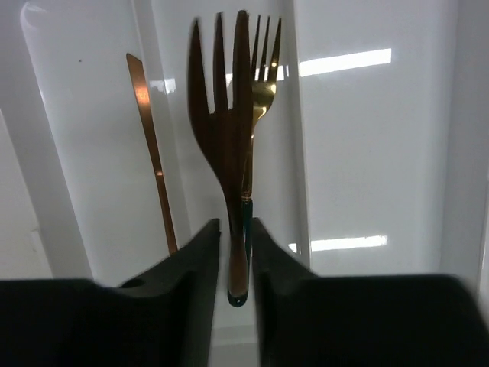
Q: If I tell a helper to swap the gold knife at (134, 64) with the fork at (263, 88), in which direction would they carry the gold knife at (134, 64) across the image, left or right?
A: right
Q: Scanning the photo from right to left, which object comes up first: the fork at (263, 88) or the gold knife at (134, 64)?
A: the fork
